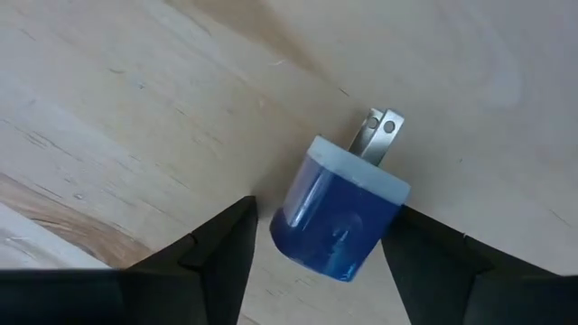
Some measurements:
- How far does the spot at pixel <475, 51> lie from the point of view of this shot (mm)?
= 99
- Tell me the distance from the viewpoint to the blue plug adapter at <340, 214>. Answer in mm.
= 77
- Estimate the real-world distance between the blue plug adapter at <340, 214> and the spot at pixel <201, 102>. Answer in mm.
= 59
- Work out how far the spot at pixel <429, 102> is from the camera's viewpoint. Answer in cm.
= 10.1
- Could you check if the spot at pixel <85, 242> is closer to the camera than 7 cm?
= no
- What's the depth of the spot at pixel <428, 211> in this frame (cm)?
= 10.7
